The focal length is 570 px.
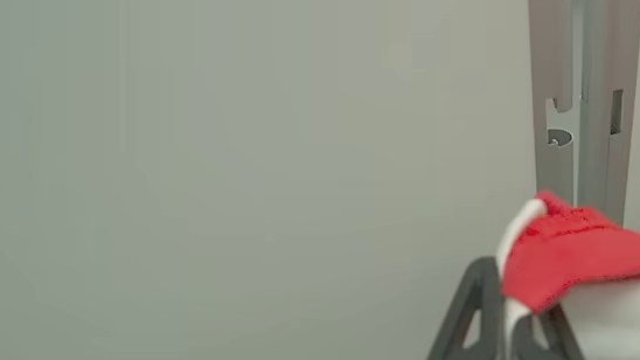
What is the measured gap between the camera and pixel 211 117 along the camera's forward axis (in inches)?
15.18

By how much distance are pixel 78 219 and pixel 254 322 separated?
136 millimetres

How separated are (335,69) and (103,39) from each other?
12.5 cm

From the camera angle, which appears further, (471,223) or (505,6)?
(471,223)

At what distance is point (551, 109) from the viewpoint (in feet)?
1.231

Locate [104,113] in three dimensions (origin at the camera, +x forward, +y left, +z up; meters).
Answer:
(0.386, 0.121, 0.037)

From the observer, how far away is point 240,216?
41.9cm

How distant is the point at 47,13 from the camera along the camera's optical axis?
0.359 m

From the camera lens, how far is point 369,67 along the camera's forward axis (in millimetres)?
367

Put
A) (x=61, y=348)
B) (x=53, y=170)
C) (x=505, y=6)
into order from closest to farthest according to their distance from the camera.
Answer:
(x=505, y=6)
(x=53, y=170)
(x=61, y=348)

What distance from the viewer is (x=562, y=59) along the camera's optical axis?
360mm

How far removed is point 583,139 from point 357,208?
17.0cm

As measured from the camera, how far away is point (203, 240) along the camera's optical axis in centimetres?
42.6

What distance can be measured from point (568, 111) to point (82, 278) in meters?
0.354

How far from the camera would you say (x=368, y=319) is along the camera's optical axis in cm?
46.3

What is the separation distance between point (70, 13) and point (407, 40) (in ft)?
0.592

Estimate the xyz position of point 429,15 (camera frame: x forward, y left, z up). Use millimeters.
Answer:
(351, -65, 99)

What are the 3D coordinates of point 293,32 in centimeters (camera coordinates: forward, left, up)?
(35.9, 1.3, 8.5)

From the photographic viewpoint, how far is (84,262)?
43.6 cm

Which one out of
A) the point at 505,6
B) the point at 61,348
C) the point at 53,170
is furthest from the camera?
the point at 61,348

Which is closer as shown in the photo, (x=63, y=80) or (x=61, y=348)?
(x=63, y=80)

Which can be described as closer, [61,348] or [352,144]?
[352,144]

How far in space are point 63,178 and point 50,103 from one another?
0.048 meters
